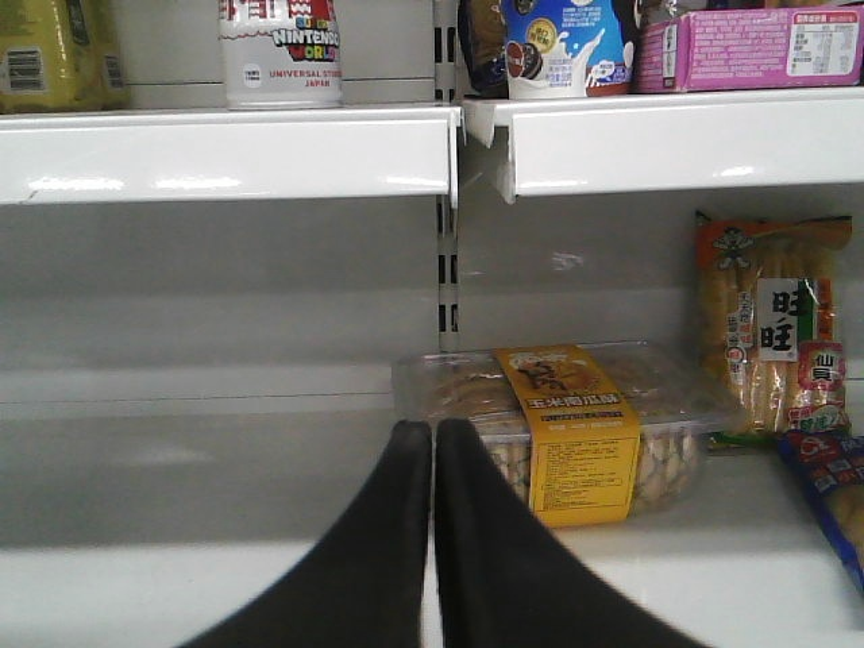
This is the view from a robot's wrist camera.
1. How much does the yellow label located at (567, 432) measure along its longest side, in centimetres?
Around 14.7 centimetres, longest side.
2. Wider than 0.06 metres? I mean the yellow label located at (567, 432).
Yes.
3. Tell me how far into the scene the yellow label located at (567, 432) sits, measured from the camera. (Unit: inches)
It's 17.1 inches away.
